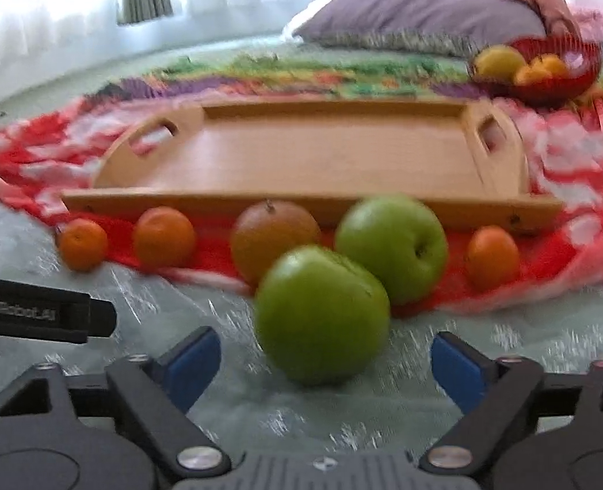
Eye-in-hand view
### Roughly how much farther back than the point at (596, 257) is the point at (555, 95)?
281 mm

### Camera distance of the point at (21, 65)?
1178 mm

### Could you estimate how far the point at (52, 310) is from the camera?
147 mm

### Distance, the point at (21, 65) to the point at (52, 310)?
1509 mm

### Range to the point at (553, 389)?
76 mm

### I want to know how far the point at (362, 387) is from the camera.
173 mm

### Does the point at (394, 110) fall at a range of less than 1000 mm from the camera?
yep

